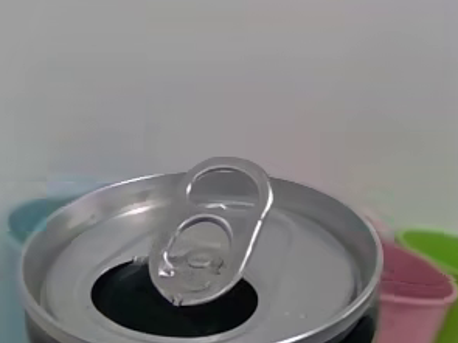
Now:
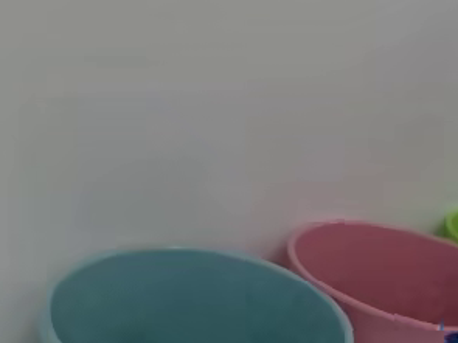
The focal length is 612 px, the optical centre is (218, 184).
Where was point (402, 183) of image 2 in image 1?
[357, 185]
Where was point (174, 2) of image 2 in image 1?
out of view
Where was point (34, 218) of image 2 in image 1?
[8, 149]
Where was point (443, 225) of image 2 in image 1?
[396, 235]
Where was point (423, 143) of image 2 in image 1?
[379, 150]
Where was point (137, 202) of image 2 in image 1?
[102, 153]
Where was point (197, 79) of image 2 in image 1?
[169, 52]
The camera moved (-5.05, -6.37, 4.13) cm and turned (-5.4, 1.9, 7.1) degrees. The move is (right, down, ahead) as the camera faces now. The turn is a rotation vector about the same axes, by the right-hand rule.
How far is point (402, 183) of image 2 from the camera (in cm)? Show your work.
Match in image 1: (357, 185)
Lens distortion: small
With the camera's turn undone = (357, 185) rotated by (5.4, -1.9, -7.1) degrees = (332, 112)
Shift in y = 112 - 183 = -71 px
Pixels from centre = 112 - 184 = -72 px
Depth = (focal length * move down - pixels from centre * move ahead) / shift = (612 * (-6.37) - (-72) * 4.13) / (-71) = (-3898.44 - (-297.36)) / (-71) = -3601.08 / (-71) = 50.7 cm
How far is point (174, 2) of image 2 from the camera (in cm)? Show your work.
Match in image 1: out of view, so can't triangulate
Estimated depth ~ 36.5 cm
